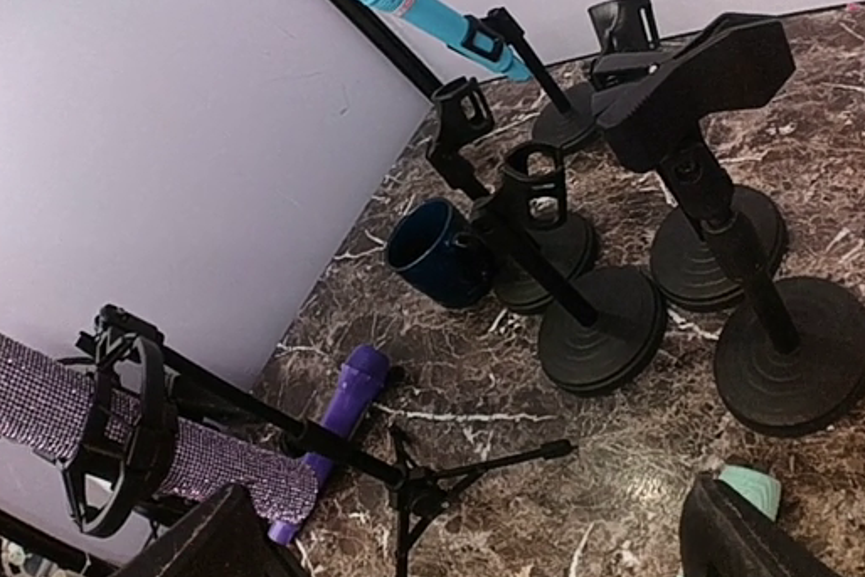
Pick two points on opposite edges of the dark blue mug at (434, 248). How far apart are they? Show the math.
Physical span ≈ 11.7 cm
Edges: (403, 217), (482, 295)
Span in pixels = sqrt((482 - 403)^2 + (295 - 217)^2) = 111 px
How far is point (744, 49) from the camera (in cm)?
18.6
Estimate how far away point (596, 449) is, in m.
0.384
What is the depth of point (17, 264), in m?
0.617
